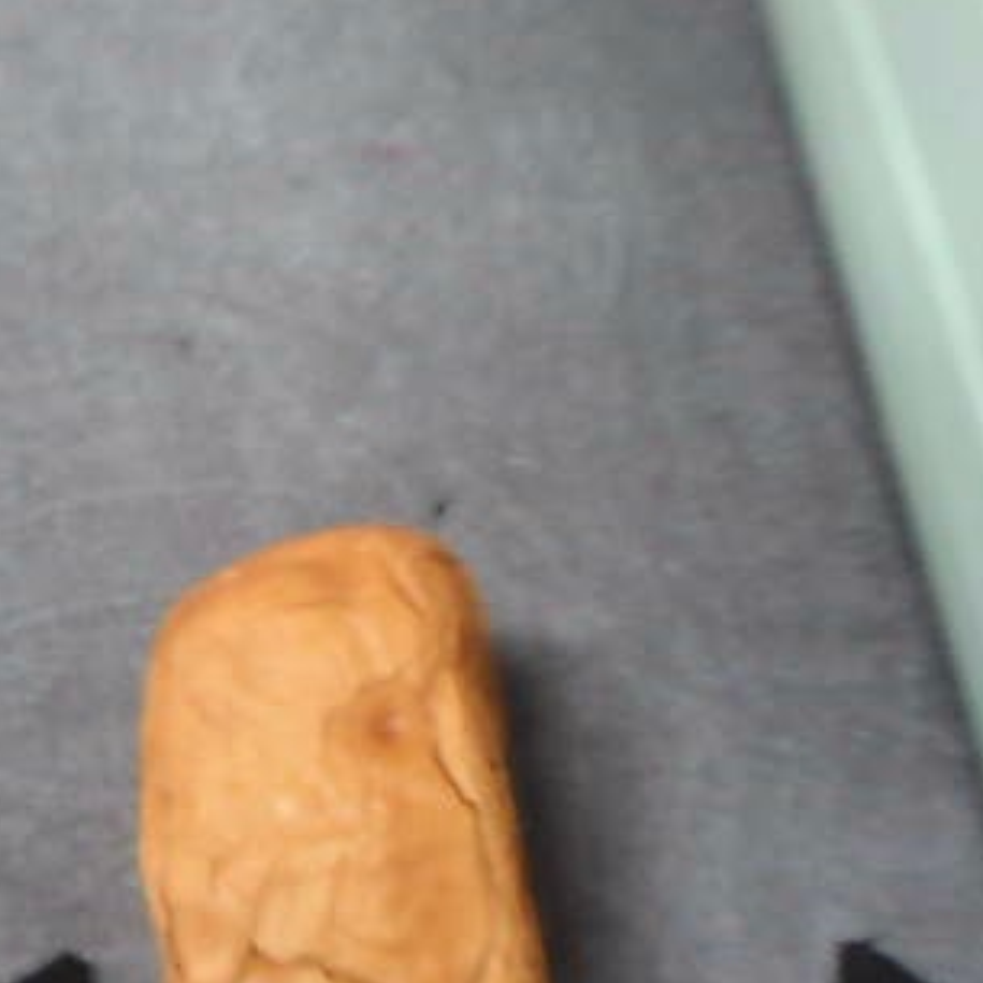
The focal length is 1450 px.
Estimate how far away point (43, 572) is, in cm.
22.2
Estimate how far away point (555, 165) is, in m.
0.255
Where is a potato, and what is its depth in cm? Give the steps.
Pixel: (349, 897)
Opposite edges: (157, 936), (531, 892)
Size in the image = √((531 − 157)² + (936 − 892)²) = 377 px
Real size ≈ 4.3 cm
Depth = focal length × real size ÷ size in the image = 1450 × 4.3 ÷ 377 = 16.5 cm
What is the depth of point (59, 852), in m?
0.209
